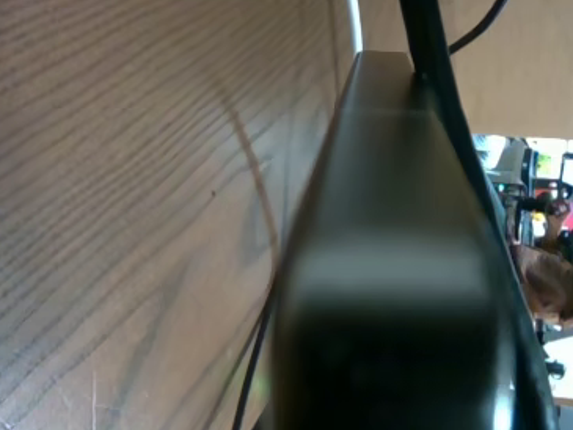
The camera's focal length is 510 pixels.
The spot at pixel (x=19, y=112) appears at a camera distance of seventeen centimetres.
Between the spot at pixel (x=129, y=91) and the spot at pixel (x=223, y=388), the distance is seventeen centimetres.
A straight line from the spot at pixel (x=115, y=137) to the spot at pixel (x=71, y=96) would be two centimetres long.
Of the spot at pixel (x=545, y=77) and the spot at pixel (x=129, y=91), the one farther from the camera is the spot at pixel (x=545, y=77).
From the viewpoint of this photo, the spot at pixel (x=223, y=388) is twenty-nine centimetres away.
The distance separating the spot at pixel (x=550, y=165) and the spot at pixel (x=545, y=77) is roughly two hundred five centimetres.
